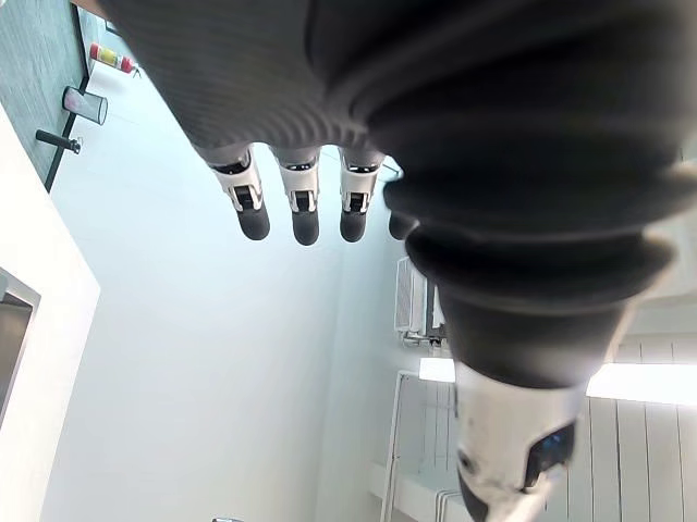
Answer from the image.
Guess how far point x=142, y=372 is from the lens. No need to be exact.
1.7 m
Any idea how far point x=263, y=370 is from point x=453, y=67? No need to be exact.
2.0 m
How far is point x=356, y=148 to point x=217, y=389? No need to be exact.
2.0 m
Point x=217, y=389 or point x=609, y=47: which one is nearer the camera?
point x=609, y=47
